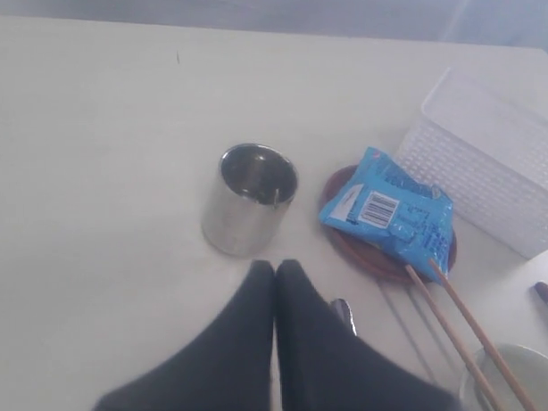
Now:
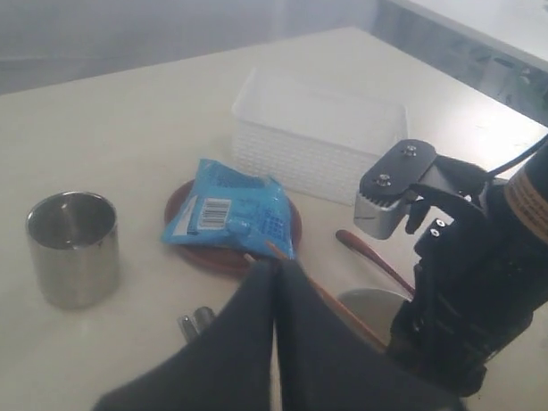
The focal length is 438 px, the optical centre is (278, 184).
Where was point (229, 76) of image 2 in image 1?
[402, 68]
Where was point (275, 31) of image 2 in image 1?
[448, 32]
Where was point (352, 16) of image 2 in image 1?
[534, 38]
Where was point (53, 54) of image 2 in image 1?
[238, 1]
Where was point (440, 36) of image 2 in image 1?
out of view
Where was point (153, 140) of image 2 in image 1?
[319, 112]
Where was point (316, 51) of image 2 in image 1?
[497, 66]
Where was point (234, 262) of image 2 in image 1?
[381, 265]
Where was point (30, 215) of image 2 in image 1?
[225, 155]
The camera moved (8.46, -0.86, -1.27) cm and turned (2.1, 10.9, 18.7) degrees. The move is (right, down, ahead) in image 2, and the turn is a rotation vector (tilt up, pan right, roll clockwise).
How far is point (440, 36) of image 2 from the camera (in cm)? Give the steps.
Match in image 1: out of view, so can't triangulate
Depth by eye ≈ 151.7 cm
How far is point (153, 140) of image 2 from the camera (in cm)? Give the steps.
Match in image 1: (319, 112)
Lens distortion: small
With the camera's turn undone = (319, 112) rotated by (-2.1, -10.9, -18.7) degrees = (214, 132)
Parallax in x = 214 - 153 = 61 px
Pixels from centre = 214 - 278 = -64 px
Depth = (focal length × move right - pixels from centre × move ahead) / parallax = (438 × 8.46 - (-64) × (-1.27)) / 61 = (3705.48 - 81.28) / 61 = 3624.2 / 61 = 59.4 cm
